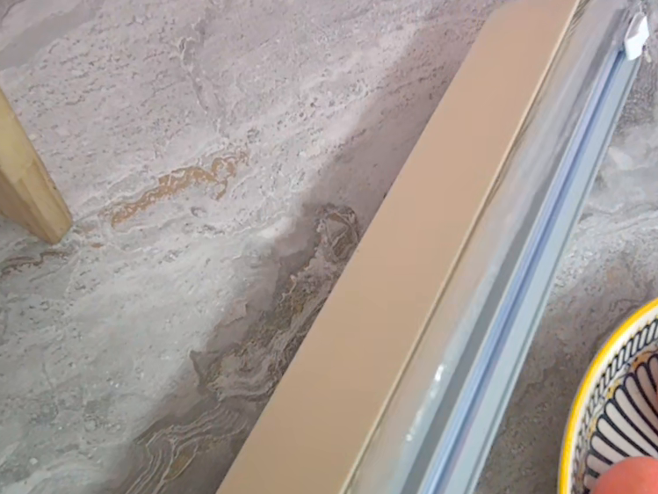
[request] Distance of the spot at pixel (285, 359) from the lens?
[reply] around 0.264 meters
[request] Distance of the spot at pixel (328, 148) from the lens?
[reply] around 0.302 meters
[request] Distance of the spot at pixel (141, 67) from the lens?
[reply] around 0.300 meters
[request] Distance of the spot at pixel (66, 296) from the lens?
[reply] around 0.257 meters
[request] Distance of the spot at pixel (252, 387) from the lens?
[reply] around 0.258 meters
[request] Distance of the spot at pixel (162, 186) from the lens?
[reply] around 0.280 meters
